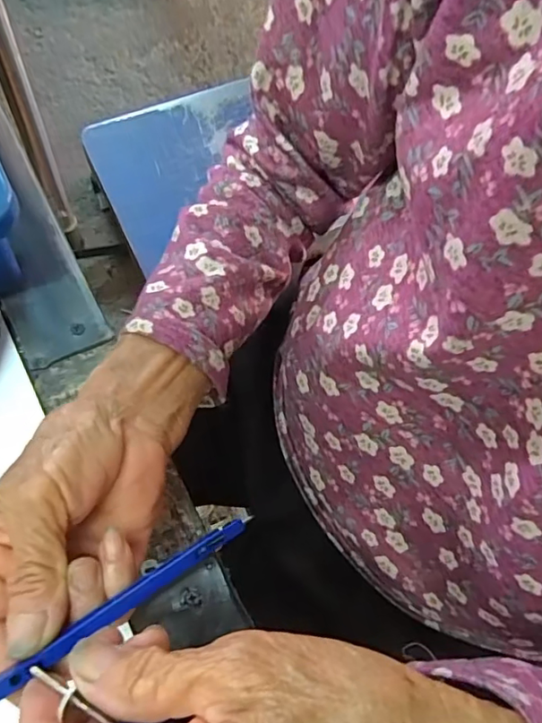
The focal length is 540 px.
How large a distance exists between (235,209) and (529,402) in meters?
0.174

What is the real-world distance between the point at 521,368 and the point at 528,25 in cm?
11.0

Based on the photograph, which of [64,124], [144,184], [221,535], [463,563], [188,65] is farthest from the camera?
[188,65]

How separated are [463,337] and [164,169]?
1.002 metres

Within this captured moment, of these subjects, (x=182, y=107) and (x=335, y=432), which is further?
(x=182, y=107)

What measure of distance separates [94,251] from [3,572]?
3.231 ft

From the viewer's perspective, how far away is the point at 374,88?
9.37 inches

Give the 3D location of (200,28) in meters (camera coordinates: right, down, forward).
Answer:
(-0.198, -0.847, 1.519)

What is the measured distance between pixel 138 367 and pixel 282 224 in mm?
121

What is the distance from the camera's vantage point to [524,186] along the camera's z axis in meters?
0.170

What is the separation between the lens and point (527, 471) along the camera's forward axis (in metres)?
0.217

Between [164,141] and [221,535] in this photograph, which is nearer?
[221,535]

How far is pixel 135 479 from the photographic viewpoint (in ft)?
0.696

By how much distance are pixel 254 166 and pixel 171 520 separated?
19.9 centimetres

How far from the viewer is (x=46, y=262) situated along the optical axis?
32.8cm

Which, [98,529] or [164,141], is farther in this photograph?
[164,141]

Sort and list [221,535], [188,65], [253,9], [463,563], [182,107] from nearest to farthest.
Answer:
[221,535], [463,563], [182,107], [188,65], [253,9]

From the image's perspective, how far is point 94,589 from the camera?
0.592 ft

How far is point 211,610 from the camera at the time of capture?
248 millimetres

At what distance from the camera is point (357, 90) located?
0.250 m

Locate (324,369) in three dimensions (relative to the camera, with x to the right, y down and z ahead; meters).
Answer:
(0.026, 0.008, 0.278)

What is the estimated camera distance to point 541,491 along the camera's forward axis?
0.688 feet

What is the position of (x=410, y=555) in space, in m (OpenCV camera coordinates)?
(0.075, 0.109, 0.291)
